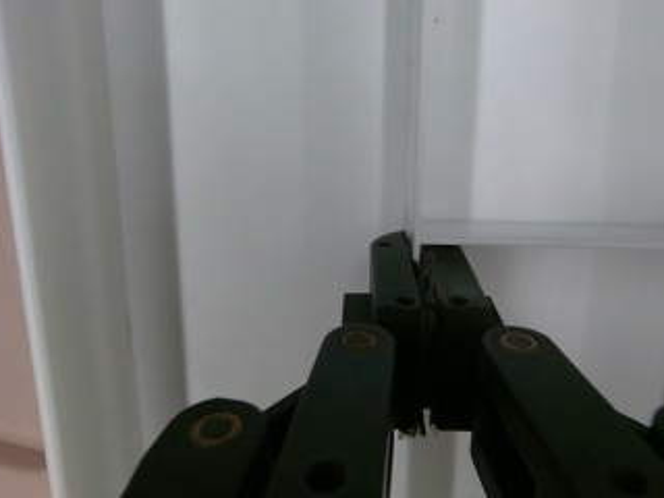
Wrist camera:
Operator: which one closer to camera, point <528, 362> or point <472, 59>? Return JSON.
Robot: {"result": "point <528, 362>"}
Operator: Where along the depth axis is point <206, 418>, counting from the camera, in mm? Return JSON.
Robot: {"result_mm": 60}
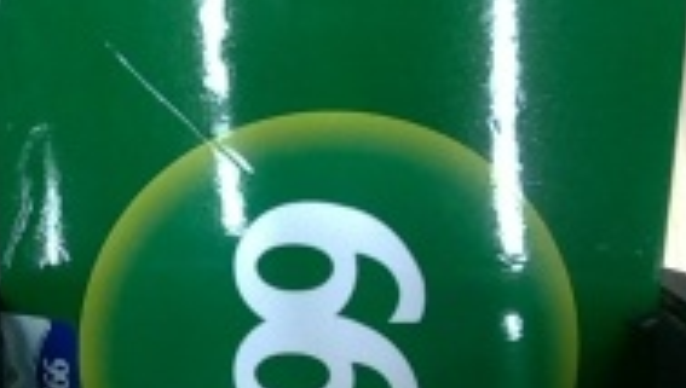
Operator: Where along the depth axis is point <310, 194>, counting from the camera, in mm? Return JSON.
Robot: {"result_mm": 70}
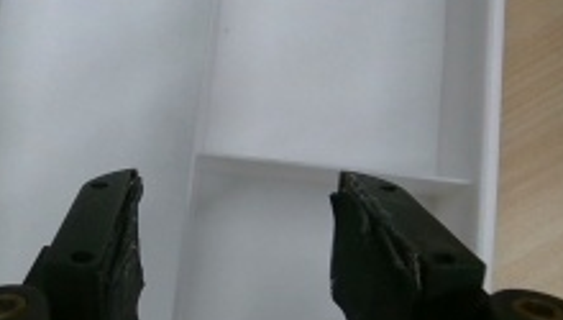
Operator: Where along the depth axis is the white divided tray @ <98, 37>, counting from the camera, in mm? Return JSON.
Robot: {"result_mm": 182}
